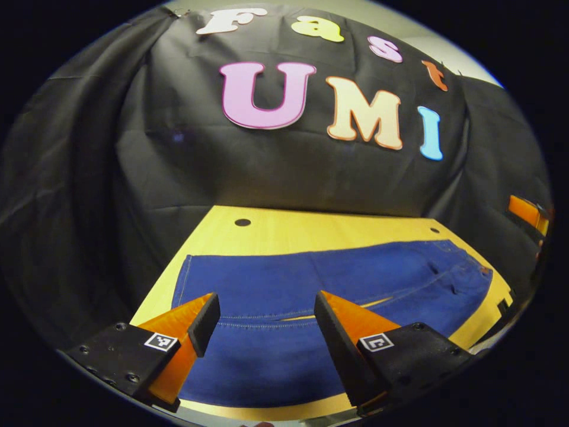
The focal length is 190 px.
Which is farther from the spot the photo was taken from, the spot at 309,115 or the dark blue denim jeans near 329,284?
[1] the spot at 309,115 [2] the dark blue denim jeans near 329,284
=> 1
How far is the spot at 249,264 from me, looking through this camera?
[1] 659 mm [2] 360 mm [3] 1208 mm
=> 2
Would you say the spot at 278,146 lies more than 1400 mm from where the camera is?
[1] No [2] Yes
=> 1
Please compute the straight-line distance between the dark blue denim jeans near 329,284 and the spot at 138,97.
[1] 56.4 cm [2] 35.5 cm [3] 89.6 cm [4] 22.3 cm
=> 3
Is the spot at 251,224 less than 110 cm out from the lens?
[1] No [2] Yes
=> 2
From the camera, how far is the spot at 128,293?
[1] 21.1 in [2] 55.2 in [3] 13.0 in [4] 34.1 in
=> 1
